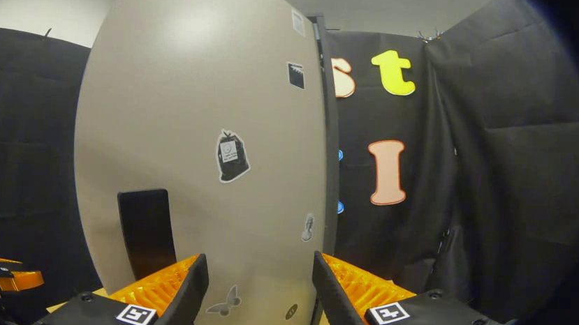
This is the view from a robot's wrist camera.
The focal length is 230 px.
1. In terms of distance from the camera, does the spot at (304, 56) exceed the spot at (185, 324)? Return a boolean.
True
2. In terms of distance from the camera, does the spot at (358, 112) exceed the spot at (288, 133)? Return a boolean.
True
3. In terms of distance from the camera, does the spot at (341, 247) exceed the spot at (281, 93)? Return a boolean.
True
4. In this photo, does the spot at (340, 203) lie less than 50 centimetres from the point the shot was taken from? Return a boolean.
False
